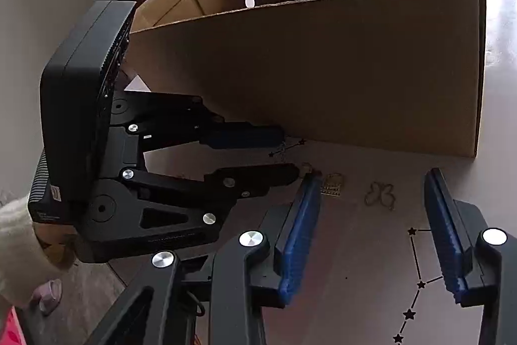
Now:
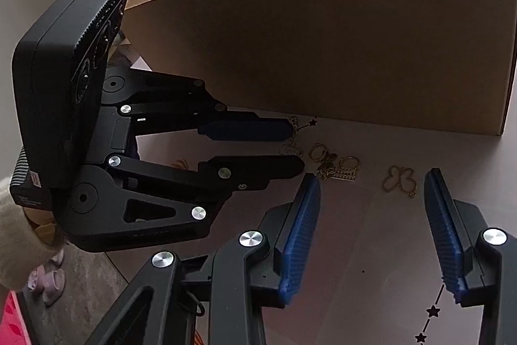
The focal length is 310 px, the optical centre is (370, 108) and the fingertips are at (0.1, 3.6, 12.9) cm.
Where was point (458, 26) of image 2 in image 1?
[425, 60]
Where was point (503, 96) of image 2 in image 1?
[472, 123]
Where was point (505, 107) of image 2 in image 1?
[476, 132]
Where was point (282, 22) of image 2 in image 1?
[269, 54]
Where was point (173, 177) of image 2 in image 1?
[182, 187]
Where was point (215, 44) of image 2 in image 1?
[209, 71]
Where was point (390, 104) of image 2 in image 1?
[370, 127]
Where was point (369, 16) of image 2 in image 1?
[345, 51]
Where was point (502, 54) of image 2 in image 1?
[469, 87]
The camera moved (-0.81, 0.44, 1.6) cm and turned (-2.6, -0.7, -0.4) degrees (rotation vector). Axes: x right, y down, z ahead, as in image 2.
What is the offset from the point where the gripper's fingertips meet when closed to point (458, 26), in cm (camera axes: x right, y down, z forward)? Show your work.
In image 1: (425, 60)
Lens distortion: too large to triangulate
Estimated depth ≈ 11.5 cm
Right of the camera ≈ 3.4 cm
Down from the camera ≈ -3.2 cm
From the fingertips = (right, down, depth) − fingertips = (3.4, -3.2, 11.5) − (0.1, 3.6, 12.9) = (3.3, -6.8, -1.4) cm
Between the fingers? no
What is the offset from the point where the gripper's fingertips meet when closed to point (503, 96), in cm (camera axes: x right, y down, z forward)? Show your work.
In image 1: (472, 123)
Lens distortion: too large to triangulate
Estimated depth ≈ 13.9 cm
Right of the camera ≈ 6.4 cm
Down from the camera ≈ -0.6 cm
From the fingertips = (right, down, depth) − fingertips = (6.4, -0.6, 13.9) − (0.1, 3.6, 12.9) = (6.3, -4.2, 1.0) cm
Between the fingers? no
